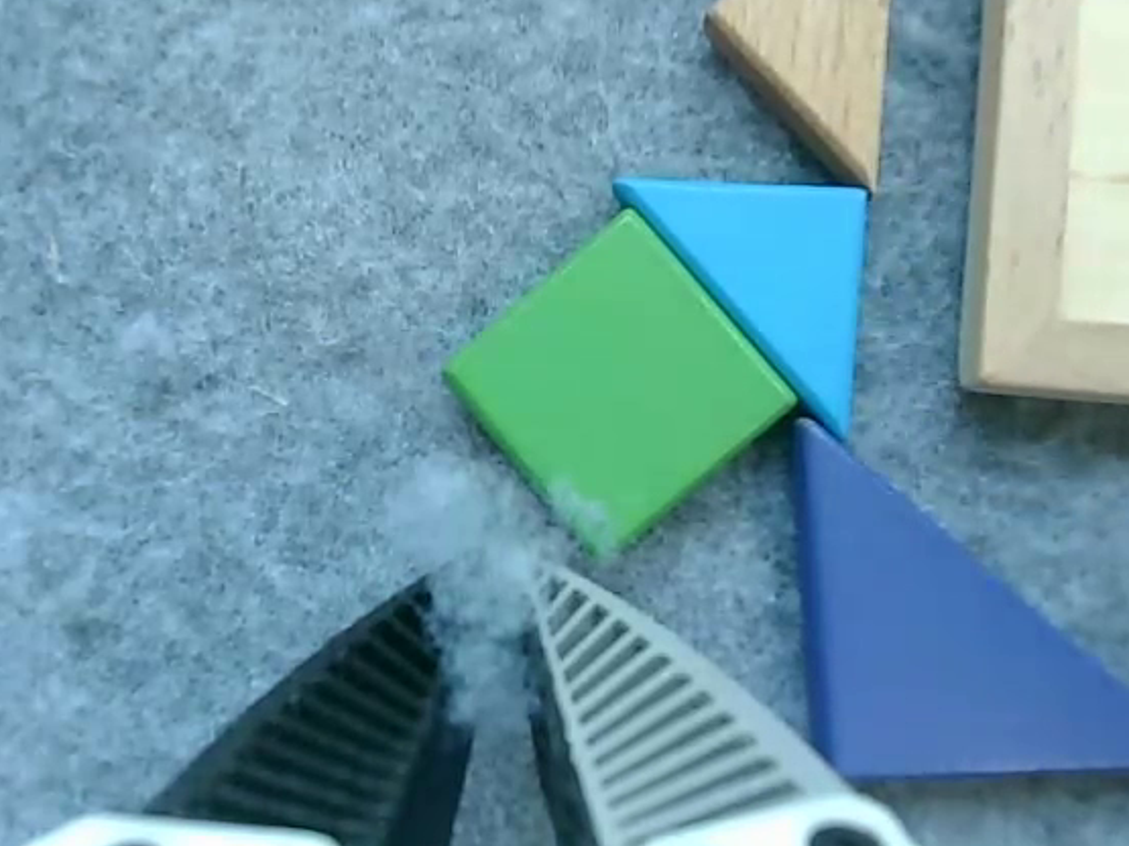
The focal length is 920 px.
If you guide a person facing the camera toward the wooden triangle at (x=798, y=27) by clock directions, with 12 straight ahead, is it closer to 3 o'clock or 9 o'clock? 9 o'clock.
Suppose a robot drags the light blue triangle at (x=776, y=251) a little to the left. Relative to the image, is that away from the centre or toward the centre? Toward the centre.
